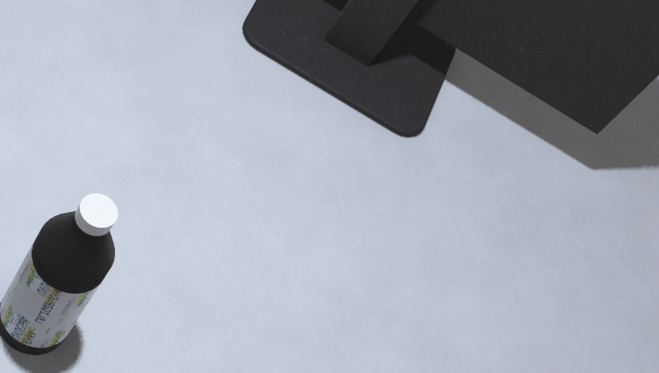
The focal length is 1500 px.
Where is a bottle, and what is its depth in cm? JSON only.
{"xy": [59, 277], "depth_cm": 116.6}
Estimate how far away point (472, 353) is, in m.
1.47
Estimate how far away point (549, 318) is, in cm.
153.5
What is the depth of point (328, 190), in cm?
150.0
